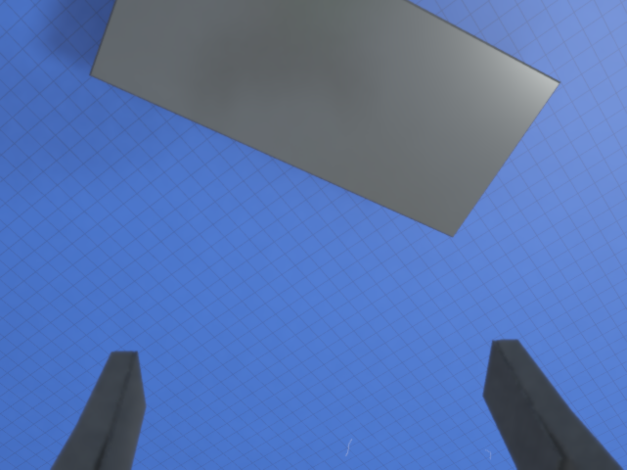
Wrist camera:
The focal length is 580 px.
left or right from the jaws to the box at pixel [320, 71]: right
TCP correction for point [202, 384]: left: 5 cm, down: 15 cm
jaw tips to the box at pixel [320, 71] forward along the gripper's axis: 12 cm
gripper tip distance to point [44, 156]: 20 cm
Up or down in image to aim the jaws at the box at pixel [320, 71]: up
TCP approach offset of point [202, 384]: 16 cm
